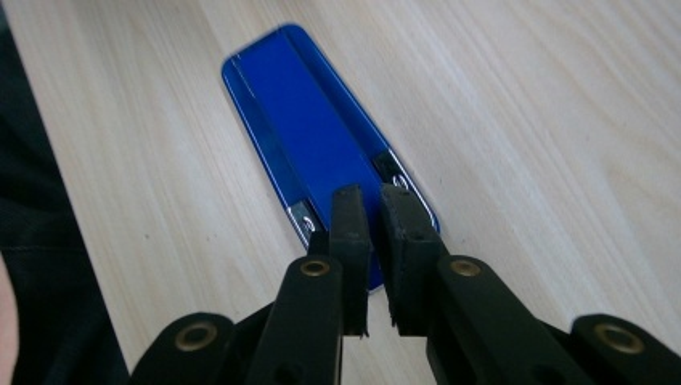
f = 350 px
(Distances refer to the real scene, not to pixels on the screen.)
The vector from pixel x=542, y=105 to pixel x=439, y=85 has a length of 4.9 centimetres.
Pixel x=670, y=170 is at a depth of 15.4 centimetres.
A straight line from pixel x=171, y=336 to pixel x=291, y=172 would be 10.7 centimetres long.
In camera coordinates, pixel x=171, y=336 has a depth of 5.6 centimetres.
As far as I can tell, pixel x=542, y=105 is 16.5 centimetres from the camera.
